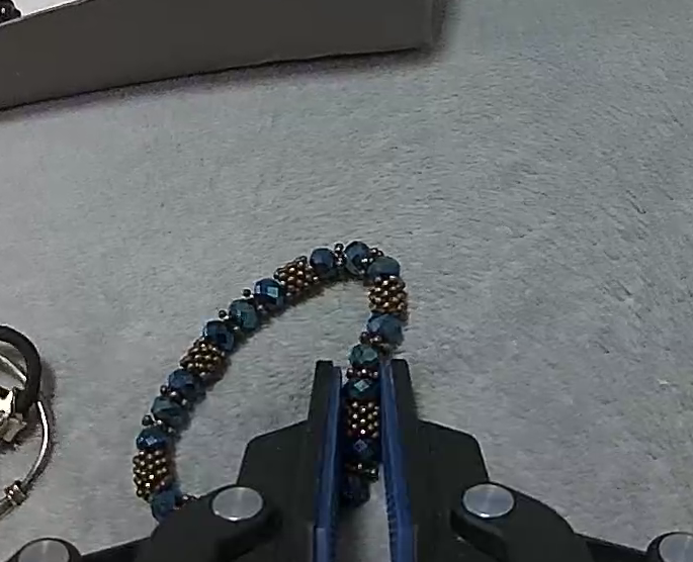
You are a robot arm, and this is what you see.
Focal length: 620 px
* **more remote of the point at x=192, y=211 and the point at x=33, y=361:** the point at x=192, y=211
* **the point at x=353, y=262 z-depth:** 13.4 cm
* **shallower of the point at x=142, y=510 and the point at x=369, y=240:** the point at x=142, y=510
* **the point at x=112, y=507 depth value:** 11.2 cm
